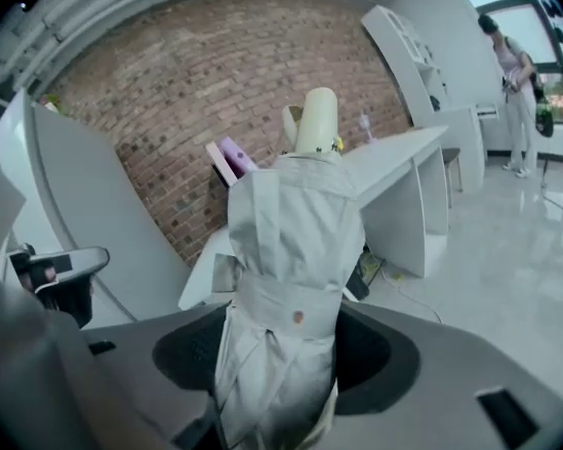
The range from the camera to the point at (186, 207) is 786 mm.
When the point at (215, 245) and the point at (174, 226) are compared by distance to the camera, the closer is the point at (215, 245).
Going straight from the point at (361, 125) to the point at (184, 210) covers 1236 mm.
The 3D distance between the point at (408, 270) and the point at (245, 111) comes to 1392 mm.
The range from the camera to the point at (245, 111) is 775 mm.
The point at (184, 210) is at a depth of 785 mm.
